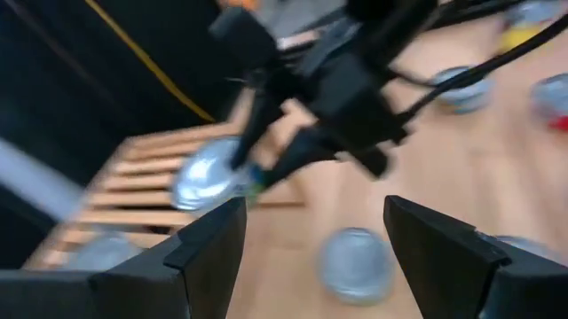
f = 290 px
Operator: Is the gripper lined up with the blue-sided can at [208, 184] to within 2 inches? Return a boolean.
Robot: false
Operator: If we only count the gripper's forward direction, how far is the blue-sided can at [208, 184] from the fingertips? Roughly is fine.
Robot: 5 inches
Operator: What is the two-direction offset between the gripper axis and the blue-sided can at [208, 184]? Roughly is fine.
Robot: left: 3 inches, then down: 2 inches
